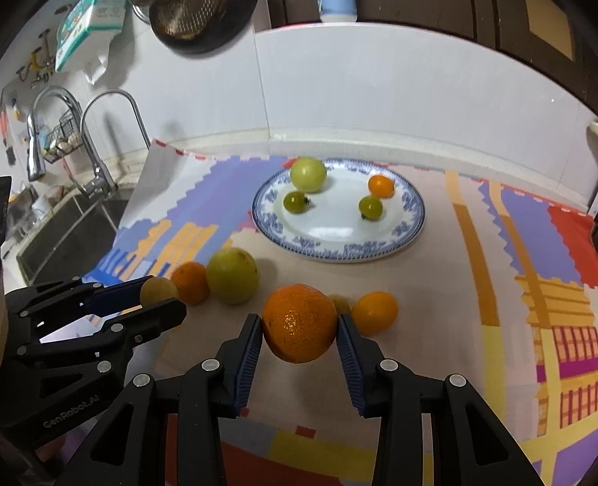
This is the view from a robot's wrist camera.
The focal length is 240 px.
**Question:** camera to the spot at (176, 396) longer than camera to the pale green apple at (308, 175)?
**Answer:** No.

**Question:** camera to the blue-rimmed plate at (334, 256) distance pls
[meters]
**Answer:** 0.226 m.

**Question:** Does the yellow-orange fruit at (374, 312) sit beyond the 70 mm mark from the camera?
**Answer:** Yes.

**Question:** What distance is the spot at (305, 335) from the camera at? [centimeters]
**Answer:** 10.0 cm.

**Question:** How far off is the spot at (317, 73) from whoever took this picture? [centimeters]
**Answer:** 30.5 cm.

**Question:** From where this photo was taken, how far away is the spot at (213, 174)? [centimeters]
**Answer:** 41.8 cm.

